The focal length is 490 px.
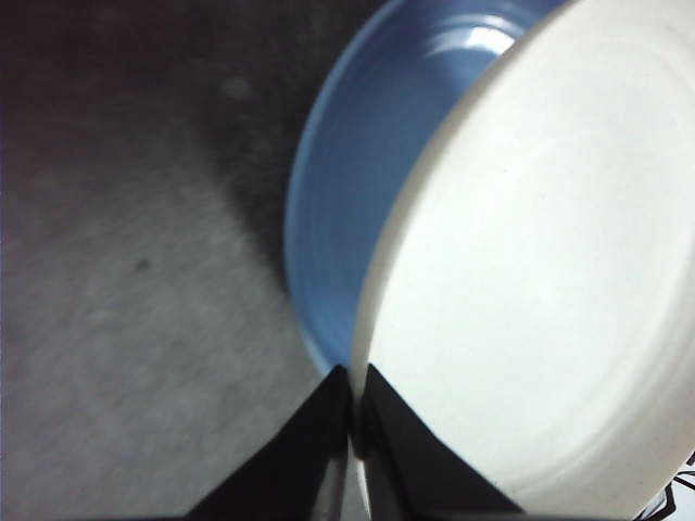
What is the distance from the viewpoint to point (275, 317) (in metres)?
0.202

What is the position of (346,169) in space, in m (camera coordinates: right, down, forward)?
(-0.003, -0.036, 0.193)

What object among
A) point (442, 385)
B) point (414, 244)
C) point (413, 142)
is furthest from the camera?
point (413, 142)

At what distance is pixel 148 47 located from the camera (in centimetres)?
15.6

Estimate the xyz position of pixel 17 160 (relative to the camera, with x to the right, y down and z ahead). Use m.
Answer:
(-0.100, -0.030, 0.146)

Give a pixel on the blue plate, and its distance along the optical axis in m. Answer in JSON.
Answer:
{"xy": [370, 164], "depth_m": 0.197}

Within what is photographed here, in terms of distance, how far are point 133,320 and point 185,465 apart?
6.6 cm

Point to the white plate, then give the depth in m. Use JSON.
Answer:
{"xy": [542, 282], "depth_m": 0.167}

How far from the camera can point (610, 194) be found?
0.166 meters

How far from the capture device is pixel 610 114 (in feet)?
0.471

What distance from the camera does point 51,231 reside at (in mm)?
155

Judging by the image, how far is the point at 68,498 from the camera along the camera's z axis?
0.179m

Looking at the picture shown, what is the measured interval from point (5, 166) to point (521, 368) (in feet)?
0.587

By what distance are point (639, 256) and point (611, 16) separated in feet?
0.342

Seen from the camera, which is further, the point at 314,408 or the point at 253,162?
the point at 253,162

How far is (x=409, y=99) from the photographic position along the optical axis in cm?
19.9

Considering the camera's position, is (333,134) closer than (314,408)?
No

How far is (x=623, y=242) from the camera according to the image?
0.184 meters
